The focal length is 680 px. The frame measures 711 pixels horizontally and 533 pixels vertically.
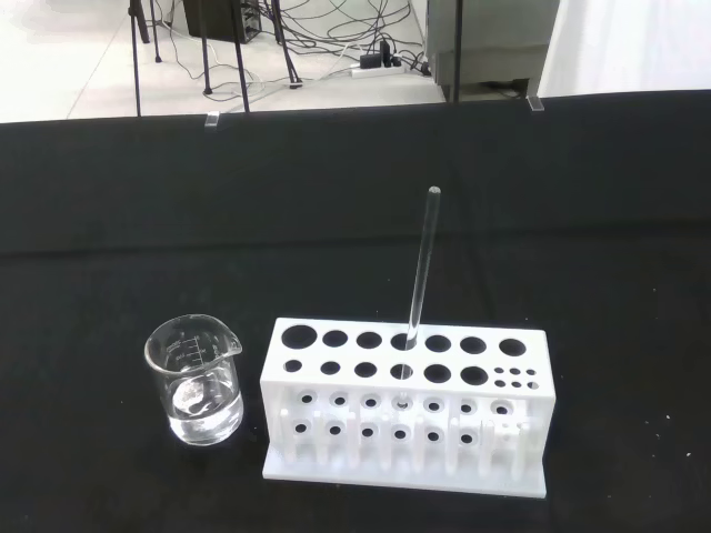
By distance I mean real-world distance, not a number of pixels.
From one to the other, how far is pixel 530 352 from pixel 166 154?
0.63 metres

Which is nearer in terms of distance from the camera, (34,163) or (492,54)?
(34,163)

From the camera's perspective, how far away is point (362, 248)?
0.80m

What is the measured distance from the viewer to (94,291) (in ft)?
2.47

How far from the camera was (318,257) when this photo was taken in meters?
0.79

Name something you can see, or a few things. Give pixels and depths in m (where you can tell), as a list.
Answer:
- white test tube rack (406, 406): 0.535 m
- glass rod (421, 268)
- clear glass beaker (196, 380)

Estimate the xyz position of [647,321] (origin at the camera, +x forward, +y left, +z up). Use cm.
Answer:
(69.4, -29.2, -5.5)

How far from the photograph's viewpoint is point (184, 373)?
0.53 m

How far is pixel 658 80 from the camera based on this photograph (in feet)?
4.58

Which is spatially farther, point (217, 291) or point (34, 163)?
point (34, 163)

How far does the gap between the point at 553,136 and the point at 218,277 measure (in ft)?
1.73

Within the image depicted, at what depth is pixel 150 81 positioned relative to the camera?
2863mm

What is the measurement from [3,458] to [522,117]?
80.5 cm

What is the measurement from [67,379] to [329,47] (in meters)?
2.73

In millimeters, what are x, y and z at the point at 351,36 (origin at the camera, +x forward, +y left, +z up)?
(3227, 34, 1099)

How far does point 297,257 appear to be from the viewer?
2.587 feet

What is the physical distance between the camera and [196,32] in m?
3.19

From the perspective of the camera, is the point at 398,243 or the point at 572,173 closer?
the point at 398,243
